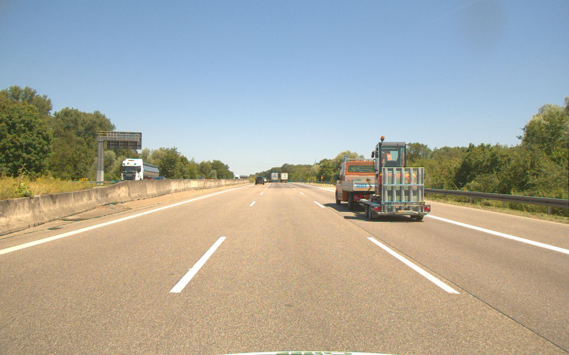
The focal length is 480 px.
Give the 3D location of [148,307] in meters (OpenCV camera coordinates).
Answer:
(-1.62, 1.46, 5.51)

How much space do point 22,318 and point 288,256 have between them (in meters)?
4.99

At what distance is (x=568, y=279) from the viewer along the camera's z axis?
23.8 ft

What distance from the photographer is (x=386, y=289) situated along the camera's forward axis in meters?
6.49

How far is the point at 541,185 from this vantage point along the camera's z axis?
25335 mm

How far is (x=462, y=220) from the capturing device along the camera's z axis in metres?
17.2

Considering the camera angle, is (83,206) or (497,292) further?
(83,206)

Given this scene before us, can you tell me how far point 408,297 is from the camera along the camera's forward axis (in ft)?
20.1

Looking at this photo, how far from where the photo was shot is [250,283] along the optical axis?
6.72m

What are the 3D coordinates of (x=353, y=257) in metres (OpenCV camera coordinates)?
(1.24, 1.53, 9.24)

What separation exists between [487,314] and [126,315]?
401 centimetres

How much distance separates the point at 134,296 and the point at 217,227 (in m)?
8.16

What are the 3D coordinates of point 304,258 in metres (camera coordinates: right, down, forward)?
(0.28, 1.49, 8.94)

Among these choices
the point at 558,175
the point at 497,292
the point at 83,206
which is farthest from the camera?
the point at 558,175

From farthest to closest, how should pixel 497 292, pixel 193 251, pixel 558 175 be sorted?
1. pixel 558 175
2. pixel 193 251
3. pixel 497 292

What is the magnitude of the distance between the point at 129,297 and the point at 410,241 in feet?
24.1

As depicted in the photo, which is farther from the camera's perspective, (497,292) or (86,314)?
(497,292)

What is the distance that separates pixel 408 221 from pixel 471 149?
2271 centimetres

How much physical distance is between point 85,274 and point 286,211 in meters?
14.1

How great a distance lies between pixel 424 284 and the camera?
22.5 ft

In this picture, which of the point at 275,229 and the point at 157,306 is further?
the point at 275,229

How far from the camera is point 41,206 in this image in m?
15.1

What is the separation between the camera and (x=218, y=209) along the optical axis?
2178cm
